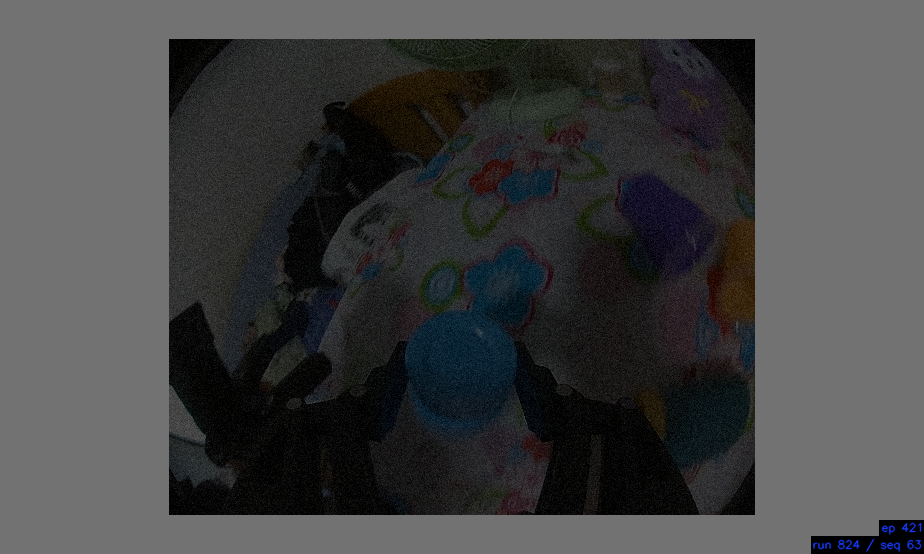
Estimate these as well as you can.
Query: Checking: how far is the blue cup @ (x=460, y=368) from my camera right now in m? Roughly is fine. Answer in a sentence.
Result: The z-distance from the camera to the blue cup @ (x=460, y=368) is 0.10 m.
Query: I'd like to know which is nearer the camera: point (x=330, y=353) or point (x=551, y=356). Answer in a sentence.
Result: Of point (x=330, y=353) and point (x=551, y=356), the camera is closer to point (x=551, y=356).
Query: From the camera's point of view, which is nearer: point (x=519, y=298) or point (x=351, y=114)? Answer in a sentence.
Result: The nearer to the camera, of point (x=519, y=298) and point (x=351, y=114), is point (x=519, y=298).
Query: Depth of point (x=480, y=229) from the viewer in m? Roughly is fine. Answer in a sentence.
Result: The photo places point (x=480, y=229) at a depth of 0.24 m.
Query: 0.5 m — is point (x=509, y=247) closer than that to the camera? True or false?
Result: true
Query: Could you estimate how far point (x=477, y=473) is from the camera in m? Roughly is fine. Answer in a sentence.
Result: Point (x=477, y=473) has a depth from the camera of 0.15 m.
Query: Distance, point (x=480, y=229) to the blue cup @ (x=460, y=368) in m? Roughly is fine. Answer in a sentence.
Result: The Euclidean distance from point (x=480, y=229) to the blue cup @ (x=460, y=368) measures 0.17 m.
